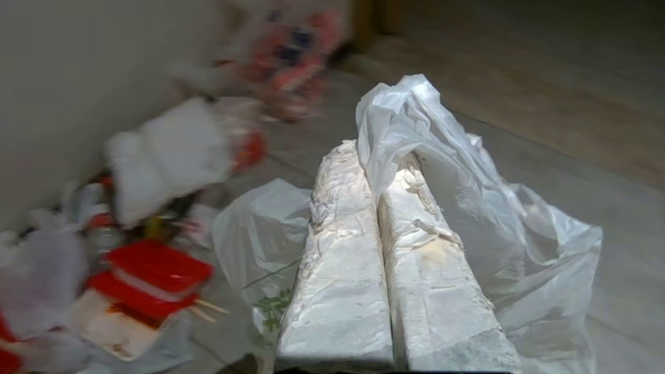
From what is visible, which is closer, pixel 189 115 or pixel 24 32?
pixel 24 32

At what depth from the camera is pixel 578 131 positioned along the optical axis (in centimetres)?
107.4

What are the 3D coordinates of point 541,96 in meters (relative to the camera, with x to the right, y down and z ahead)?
(0.530, -0.229, 1.163)

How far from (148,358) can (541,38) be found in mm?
1297

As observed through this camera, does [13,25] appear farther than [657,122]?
No

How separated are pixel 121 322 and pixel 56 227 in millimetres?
230

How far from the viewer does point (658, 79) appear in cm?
120.0

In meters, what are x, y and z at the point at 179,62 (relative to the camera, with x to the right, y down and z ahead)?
(-0.345, -0.280, 1.024)

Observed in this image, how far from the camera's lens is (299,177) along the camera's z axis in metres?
1.028

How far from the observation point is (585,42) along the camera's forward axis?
1317 mm

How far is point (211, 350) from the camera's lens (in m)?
0.762

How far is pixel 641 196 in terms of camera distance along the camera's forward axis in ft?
3.106

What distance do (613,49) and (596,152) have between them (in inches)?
17.96

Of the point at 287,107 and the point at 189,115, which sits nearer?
the point at 189,115

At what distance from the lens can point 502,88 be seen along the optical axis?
1.188 metres

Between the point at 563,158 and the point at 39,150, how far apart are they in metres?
1.070

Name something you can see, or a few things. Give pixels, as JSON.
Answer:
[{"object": "trash bag", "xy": [514, 245]}]

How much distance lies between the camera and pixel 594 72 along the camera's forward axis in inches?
48.03
